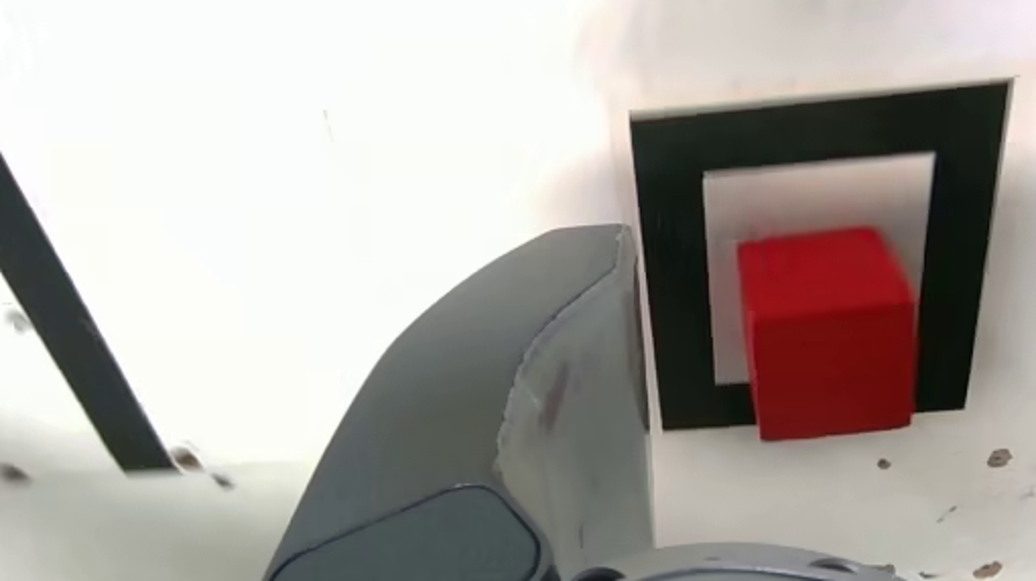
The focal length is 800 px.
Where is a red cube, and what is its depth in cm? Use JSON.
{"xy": [827, 328], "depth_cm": 19.3}
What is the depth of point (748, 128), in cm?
20.8
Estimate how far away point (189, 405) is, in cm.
25.9
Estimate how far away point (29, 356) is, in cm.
24.9
